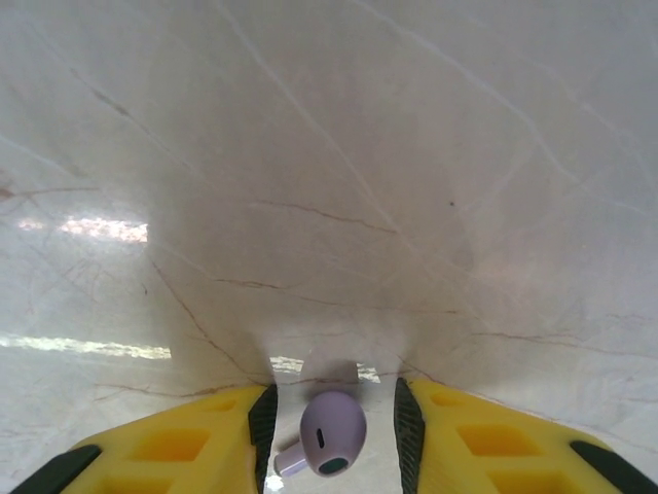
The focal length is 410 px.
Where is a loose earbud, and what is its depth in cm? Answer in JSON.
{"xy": [331, 430], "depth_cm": 8.5}
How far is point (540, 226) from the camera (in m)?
0.07
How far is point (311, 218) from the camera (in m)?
0.07
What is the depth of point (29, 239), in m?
0.07
